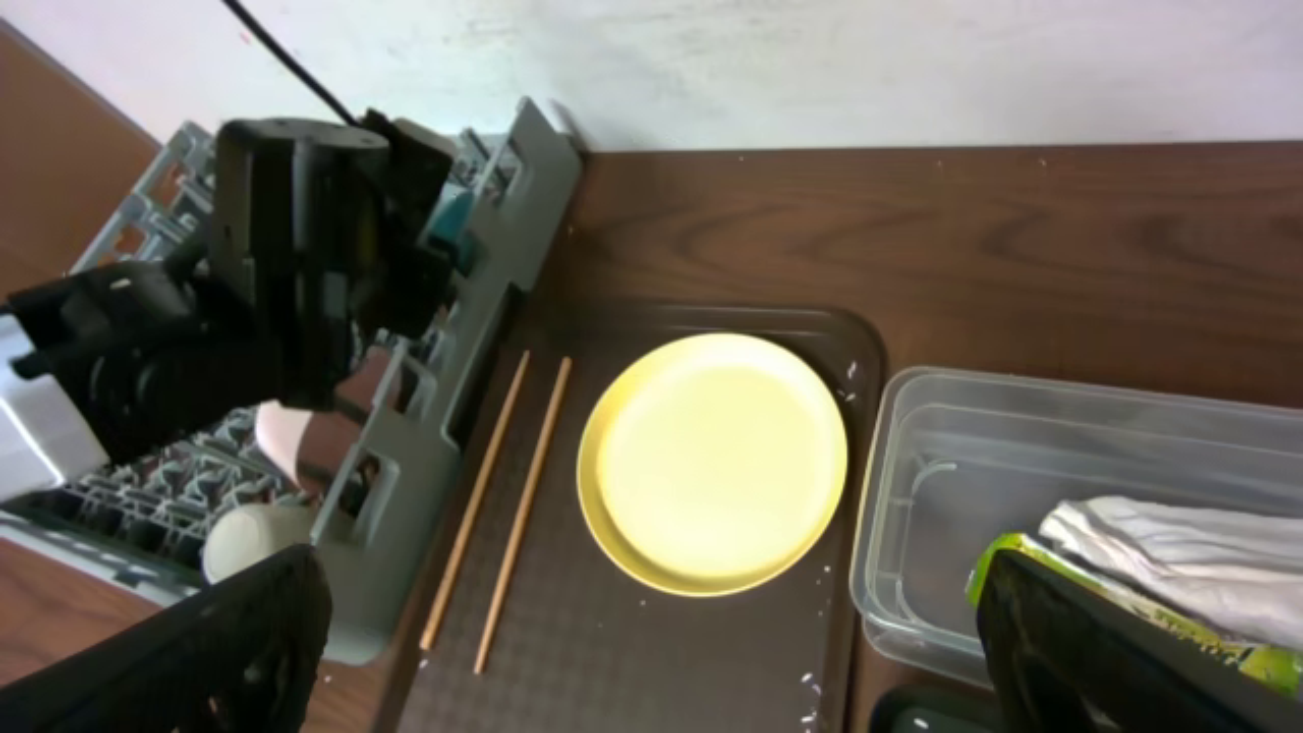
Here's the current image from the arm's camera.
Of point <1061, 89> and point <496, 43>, point <496, 43> is higher.
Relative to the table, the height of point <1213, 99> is 0.035 metres.
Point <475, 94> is 0.078 metres above the table.
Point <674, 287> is 0.000 metres above the table.
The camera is 0.434 metres above the table.
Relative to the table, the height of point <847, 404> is 0.000 metres.
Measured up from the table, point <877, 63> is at 0.081 metres.
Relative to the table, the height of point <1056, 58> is 0.076 metres.
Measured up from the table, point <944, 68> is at 0.073 metres.
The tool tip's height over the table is 0.339 metres.
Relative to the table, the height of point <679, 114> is 0.043 metres.
